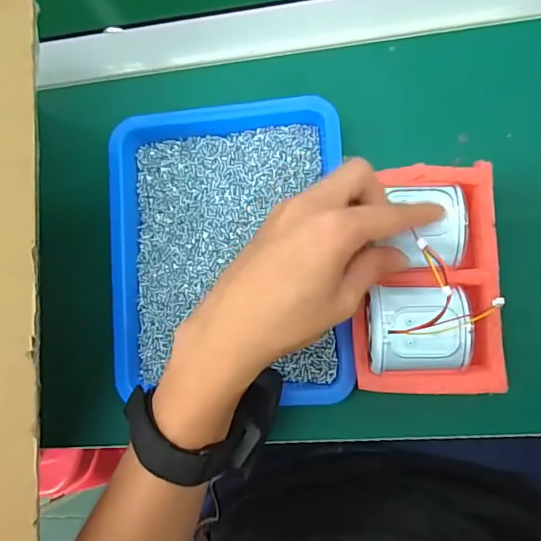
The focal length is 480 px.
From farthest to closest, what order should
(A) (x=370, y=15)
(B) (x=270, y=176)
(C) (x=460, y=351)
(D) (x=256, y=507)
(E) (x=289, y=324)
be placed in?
1. (A) (x=370, y=15)
2. (D) (x=256, y=507)
3. (B) (x=270, y=176)
4. (C) (x=460, y=351)
5. (E) (x=289, y=324)

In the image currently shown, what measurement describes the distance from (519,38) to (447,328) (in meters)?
0.27

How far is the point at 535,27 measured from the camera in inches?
15.06

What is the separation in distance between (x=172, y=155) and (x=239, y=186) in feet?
0.20

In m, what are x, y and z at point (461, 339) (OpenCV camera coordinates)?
(0.111, 0.040, 0.280)

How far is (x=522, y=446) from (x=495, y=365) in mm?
227

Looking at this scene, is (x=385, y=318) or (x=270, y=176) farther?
(x=270, y=176)

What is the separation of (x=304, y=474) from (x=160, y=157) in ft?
1.04

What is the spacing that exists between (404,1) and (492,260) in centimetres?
30.4

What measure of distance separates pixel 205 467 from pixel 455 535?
0.775 feet

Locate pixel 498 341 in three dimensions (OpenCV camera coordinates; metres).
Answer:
(0.141, 0.044, 0.297)

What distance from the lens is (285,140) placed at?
361 millimetres

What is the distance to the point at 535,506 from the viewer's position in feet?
1.38

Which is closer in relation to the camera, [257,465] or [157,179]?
[157,179]

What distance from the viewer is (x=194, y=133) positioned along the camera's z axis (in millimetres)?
374

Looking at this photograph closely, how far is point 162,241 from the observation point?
1.222 feet

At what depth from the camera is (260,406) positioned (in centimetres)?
29.6

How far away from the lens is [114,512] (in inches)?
10.91

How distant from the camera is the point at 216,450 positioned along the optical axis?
265mm

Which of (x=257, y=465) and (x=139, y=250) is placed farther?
(x=257, y=465)

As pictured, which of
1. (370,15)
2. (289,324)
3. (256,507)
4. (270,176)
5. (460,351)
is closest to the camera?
(289,324)

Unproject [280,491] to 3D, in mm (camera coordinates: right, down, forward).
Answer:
(9, 205, 445)

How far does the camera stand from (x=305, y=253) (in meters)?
0.23
